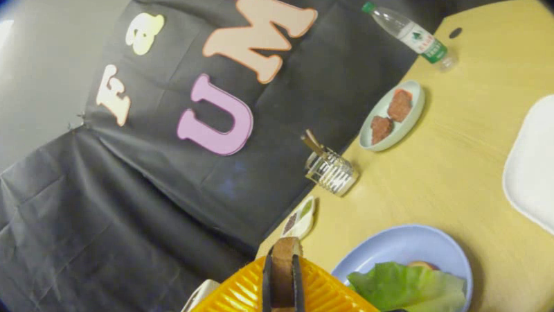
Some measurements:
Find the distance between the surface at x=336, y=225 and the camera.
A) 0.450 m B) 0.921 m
A
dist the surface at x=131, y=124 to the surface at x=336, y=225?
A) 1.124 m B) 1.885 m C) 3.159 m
A
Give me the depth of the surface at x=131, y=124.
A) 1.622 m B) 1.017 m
B
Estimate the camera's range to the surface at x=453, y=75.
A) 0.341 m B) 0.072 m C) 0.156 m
A
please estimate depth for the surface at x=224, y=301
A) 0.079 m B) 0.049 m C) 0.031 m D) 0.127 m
A
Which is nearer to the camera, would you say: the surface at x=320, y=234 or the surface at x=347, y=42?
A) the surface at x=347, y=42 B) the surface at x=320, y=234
B
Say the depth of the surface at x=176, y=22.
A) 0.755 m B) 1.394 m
A
